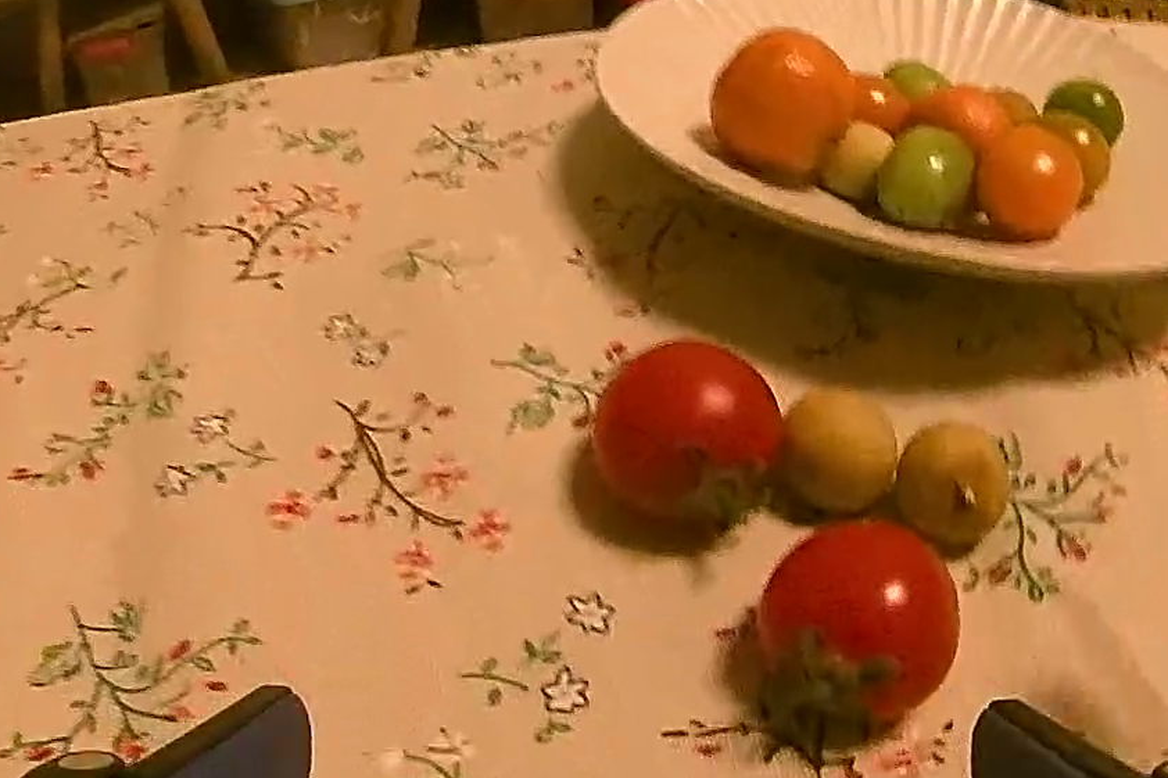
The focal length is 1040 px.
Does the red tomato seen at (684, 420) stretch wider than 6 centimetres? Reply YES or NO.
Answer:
NO.
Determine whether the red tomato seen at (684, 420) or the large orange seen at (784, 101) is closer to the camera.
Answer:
The red tomato.
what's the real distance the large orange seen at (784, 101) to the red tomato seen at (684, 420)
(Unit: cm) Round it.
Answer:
~11 centimetres.
